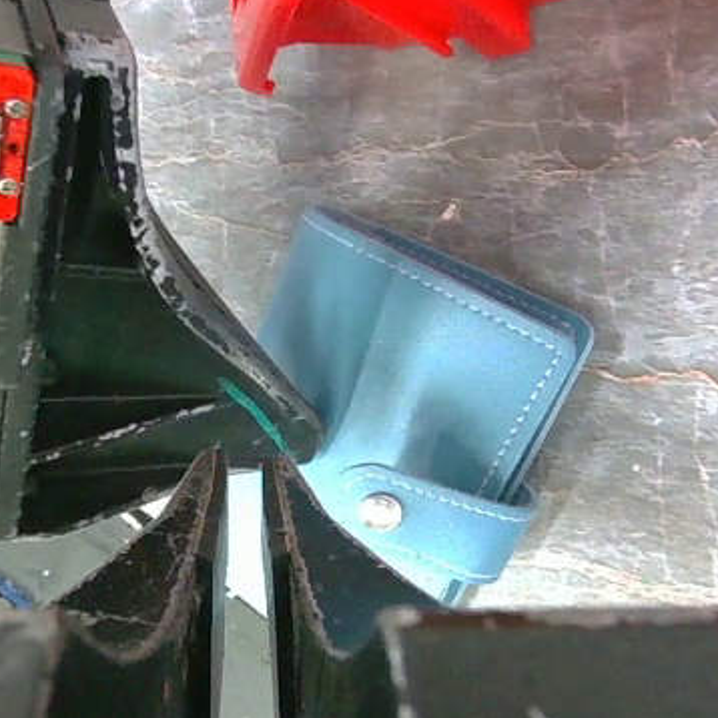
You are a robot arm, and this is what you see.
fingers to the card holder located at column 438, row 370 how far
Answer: Roughly 5.6 cm.
